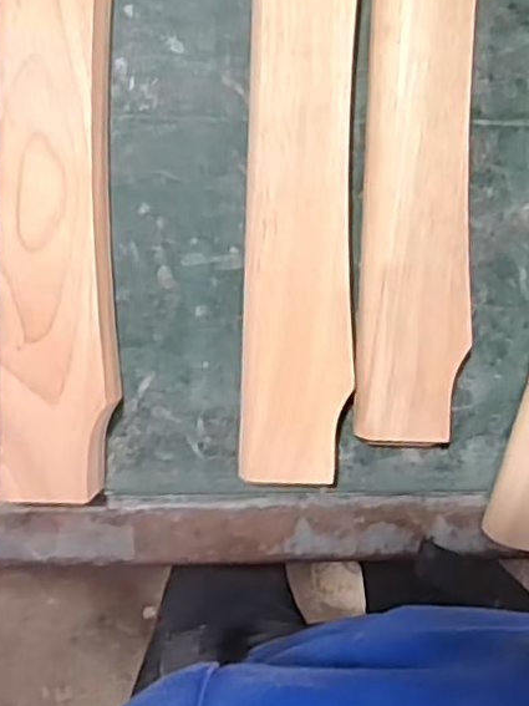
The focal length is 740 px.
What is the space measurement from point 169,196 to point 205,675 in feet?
1.05

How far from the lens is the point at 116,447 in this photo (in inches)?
19.85

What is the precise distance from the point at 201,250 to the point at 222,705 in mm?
314

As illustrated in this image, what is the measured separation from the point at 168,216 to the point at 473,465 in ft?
0.87

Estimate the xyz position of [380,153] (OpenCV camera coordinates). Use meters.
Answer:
(0.073, -0.124, 0.457)

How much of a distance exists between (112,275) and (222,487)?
0.16m

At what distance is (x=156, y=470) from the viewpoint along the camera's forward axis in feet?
1.67

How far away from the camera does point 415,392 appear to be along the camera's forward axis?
1.554ft

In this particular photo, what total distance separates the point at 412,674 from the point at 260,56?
1.176 feet

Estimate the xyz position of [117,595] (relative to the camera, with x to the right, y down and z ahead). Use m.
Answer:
(-0.232, 0.387, 1.213)

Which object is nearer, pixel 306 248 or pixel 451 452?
pixel 306 248

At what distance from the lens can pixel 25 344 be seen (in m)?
0.47

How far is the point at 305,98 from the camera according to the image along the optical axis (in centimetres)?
45.2

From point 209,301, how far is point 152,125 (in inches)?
4.71

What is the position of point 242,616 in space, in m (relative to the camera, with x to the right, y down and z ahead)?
(-0.016, 0.205, 0.587)

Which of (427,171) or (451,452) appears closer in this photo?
(427,171)

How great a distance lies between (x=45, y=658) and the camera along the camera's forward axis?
1.22m

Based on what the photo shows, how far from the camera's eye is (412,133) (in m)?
0.45

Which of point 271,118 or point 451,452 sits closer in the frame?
point 271,118

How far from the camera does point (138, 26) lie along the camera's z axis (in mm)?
474

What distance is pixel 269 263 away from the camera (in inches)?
18.23
